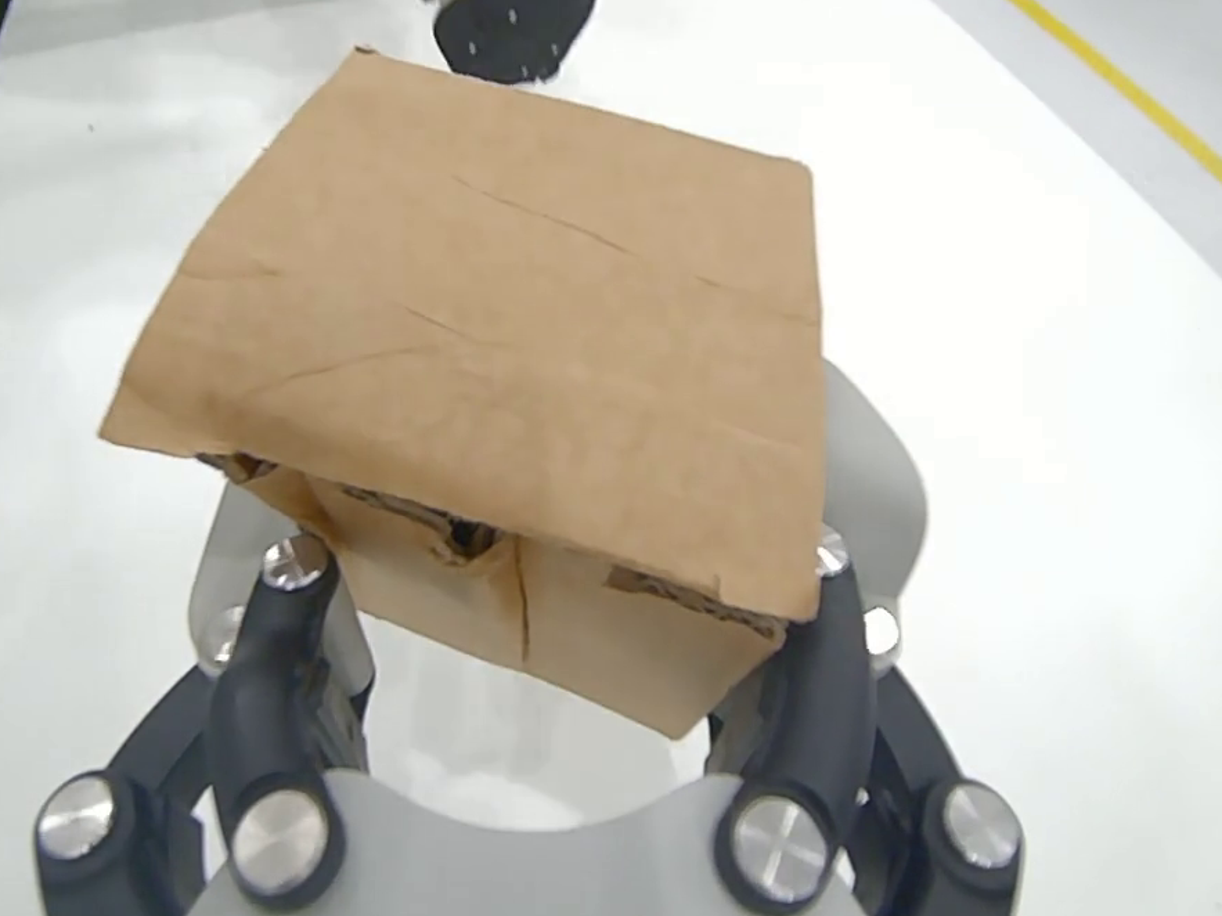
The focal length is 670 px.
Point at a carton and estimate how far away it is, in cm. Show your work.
Pixel: (511, 334)
Endpoints: (201, 231), (823, 486)
Apparent size = √((823 − 201)² + (486 − 231)²) = 672 px
Actual size ≈ 8.3 cm
Distance = focal length × actual size / apparent size = 670 × 8.3 / 672 = 8.3 cm
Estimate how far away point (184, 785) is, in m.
0.076
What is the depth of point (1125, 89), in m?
1.637
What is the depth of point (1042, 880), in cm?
17.8
